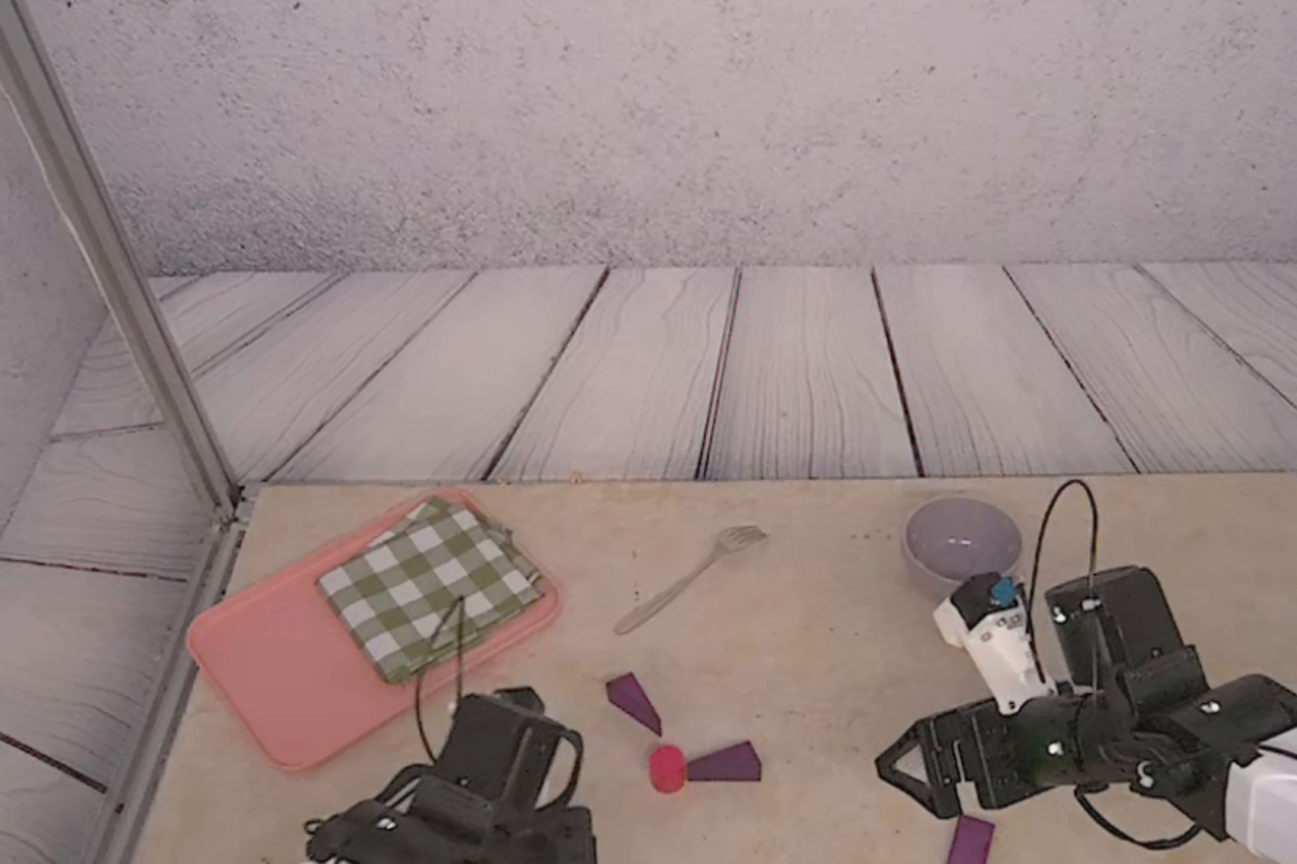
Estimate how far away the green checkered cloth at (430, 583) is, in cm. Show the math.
Physical size ≈ 17.8 cm
Endpoints: (351, 632), (510, 534)
Size in the image = √((510 − 351)² + (632 − 534)²) = 187 px
Focal length ≈ 1180 px
Depth = focal length × physical size / size in the image = 1180 × 17.8 / 187 = 112.3 cm
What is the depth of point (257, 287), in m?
1.092
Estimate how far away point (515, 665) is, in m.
1.095
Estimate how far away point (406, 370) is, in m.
1.171
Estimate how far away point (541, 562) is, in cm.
117.6
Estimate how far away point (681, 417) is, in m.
1.213
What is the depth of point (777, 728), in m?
1.046
